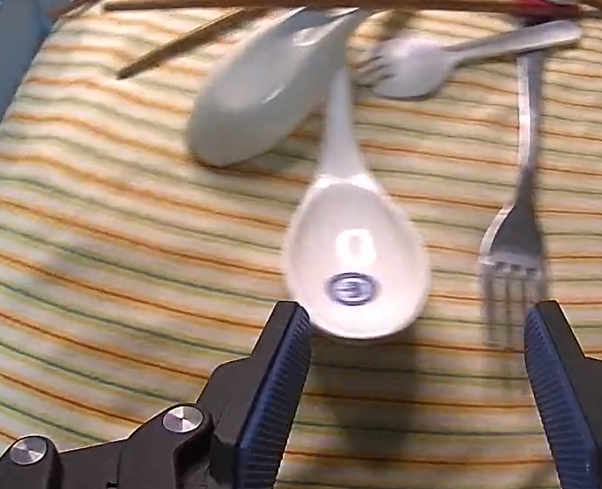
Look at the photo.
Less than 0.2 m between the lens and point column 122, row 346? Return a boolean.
True
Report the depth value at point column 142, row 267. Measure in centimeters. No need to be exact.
17
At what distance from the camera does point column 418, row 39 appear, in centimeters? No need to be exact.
21
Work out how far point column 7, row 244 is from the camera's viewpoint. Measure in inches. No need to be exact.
7
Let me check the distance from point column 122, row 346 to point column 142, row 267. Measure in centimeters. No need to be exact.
3
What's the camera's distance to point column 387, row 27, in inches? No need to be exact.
9
